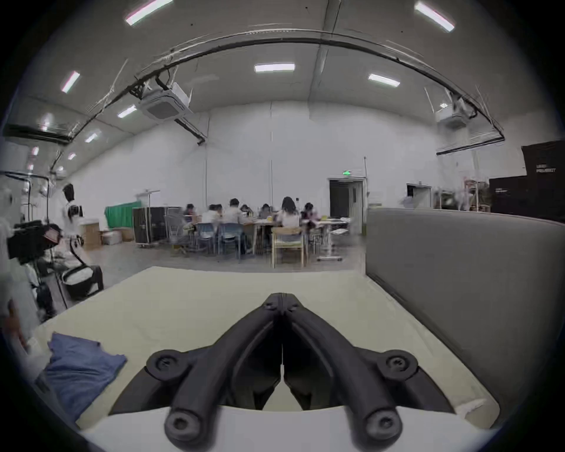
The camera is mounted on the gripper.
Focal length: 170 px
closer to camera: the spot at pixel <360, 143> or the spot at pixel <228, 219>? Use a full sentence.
Of the spot at pixel <360, 143> and the spot at pixel <228, 219>, nearest the camera position is the spot at pixel <228, 219>.
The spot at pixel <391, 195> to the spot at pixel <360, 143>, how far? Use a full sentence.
The estimated distance from the spot at pixel <360, 143> to the spot at pixel <391, 195> is 2.52 m.
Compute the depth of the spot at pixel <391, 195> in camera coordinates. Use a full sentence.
The spot at pixel <391, 195> lies at roughly 6.04 m from the camera.
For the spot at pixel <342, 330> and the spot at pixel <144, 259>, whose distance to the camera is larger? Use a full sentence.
Out of the spot at pixel <342, 330> and the spot at pixel <144, 259>, the one further from the camera is the spot at pixel <144, 259>.
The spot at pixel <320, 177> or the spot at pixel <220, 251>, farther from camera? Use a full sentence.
Measured from the camera, the farther of the spot at pixel <320, 177> and the spot at pixel <220, 251> is the spot at pixel <320, 177>.
